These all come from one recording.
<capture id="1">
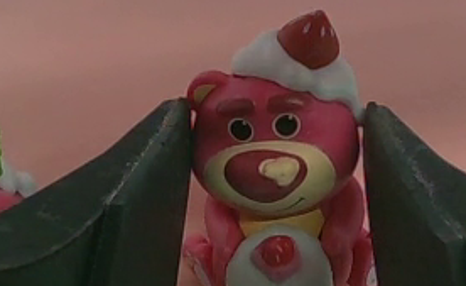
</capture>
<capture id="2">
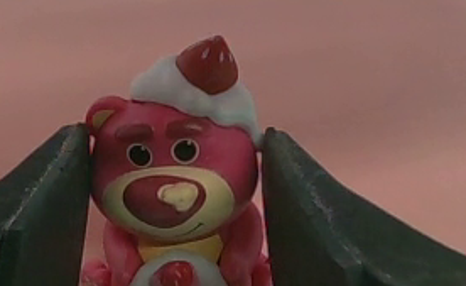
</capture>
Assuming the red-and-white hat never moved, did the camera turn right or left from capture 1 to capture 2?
right

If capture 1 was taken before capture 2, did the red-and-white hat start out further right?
yes

